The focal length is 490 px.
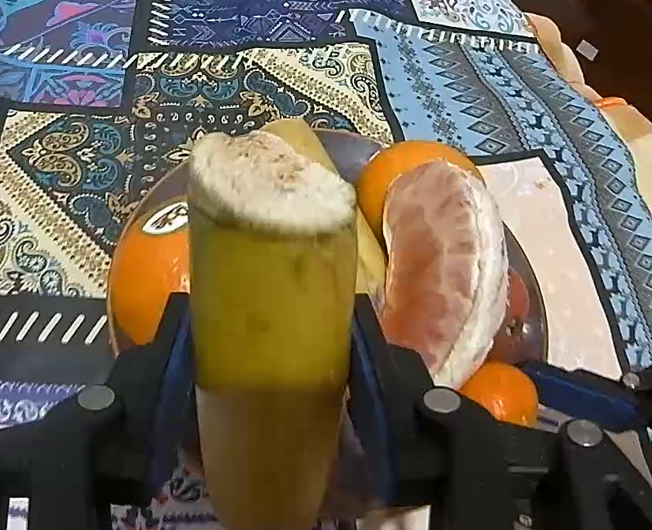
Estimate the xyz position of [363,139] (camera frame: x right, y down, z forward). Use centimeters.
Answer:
(2.1, -6.7, 25.6)

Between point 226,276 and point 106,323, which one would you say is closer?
point 226,276

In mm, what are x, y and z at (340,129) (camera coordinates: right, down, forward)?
(9, -77, 271)

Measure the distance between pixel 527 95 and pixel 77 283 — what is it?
317mm

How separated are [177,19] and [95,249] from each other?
0.187m

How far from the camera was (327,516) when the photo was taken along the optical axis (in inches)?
5.89

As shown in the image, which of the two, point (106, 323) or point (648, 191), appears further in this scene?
point (648, 191)

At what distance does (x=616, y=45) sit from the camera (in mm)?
1612

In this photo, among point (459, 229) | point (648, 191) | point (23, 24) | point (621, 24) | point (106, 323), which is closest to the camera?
point (459, 229)

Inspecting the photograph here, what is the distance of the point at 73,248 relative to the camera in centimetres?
19.9

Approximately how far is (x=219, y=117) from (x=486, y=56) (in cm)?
22.5

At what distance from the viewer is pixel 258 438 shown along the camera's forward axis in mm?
106

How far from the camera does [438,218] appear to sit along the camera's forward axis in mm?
169

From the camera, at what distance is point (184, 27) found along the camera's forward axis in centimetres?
29.1

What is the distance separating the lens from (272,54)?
0.292 meters

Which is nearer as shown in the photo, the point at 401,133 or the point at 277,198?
the point at 277,198

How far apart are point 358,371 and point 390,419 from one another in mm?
19

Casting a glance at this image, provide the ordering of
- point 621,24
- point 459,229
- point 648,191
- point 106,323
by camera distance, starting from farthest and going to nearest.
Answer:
point 621,24 > point 648,191 > point 106,323 > point 459,229

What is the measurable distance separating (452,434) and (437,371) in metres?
0.081

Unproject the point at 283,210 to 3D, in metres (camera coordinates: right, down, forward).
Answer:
(-0.007, -0.009, 0.081)

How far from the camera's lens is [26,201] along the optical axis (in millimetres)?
204

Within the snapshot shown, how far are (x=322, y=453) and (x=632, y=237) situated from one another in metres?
0.266

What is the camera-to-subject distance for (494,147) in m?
0.290
